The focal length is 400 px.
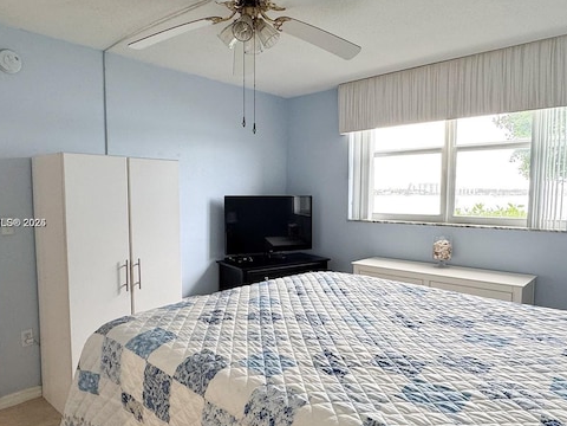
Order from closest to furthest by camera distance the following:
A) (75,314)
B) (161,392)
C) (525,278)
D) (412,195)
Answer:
(161,392) < (75,314) < (525,278) < (412,195)

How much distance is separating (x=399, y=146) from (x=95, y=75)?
8.99 feet

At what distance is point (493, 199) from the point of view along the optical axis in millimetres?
3376

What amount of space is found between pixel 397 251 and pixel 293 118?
6.21 ft

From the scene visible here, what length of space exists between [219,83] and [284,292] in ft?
8.15

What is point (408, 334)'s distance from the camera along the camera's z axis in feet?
5.15

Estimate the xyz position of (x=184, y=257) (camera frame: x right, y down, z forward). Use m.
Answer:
(-0.92, 0.41, 3.68)

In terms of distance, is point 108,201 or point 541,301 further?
point 541,301

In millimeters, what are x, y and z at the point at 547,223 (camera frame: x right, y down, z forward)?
(1979, 78, 3041)

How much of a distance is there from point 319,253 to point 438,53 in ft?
7.44

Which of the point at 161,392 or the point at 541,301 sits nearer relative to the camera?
the point at 161,392

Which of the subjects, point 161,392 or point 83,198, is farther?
point 83,198

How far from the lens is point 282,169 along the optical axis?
4610 millimetres

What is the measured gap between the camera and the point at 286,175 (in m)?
4.65

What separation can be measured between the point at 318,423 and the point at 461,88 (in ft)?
10.1

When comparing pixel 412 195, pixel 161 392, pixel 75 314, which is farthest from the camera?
pixel 412 195

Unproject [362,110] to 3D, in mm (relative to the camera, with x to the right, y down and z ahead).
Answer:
(759, -990, 3914)

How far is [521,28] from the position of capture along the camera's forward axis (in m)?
2.69

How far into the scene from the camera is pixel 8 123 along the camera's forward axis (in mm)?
2548

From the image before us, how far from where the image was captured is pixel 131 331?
62.6 inches

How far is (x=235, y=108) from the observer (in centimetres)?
405

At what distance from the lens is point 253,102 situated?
4221 mm

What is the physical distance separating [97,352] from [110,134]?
1.96 meters
